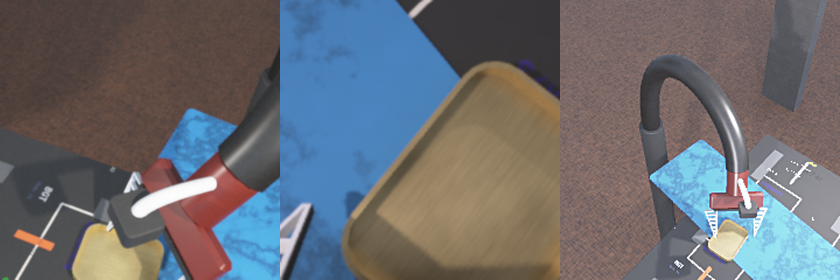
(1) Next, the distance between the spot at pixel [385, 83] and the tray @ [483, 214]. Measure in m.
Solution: About 0.074 m
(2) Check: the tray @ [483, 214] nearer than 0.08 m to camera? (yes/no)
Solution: No
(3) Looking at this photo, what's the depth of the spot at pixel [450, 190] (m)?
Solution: About 0.174 m
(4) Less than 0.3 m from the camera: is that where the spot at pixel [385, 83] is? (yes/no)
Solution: Yes
